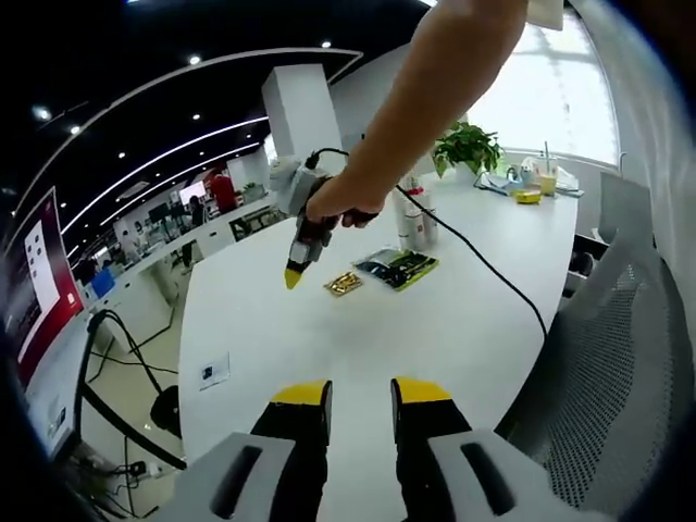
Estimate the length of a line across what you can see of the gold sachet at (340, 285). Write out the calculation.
Physical size ≈ 6.3 cm
Opposite edges: (330, 292), (357, 276)
Size in the image = √((357 - 330)² + (292 - 276)²) = 31 px
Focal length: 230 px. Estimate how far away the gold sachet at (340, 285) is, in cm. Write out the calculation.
Distance = focal length · physical size / size in the image = 230 · 6.3 / 31 = 46.7 cm
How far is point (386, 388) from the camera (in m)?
0.23
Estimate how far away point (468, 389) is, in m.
0.20
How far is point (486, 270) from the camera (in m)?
0.37
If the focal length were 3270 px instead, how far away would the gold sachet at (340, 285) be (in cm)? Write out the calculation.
Distance = focal length · physical size / size in the image = 3270 · 6.3 / 31 = 664.5 cm
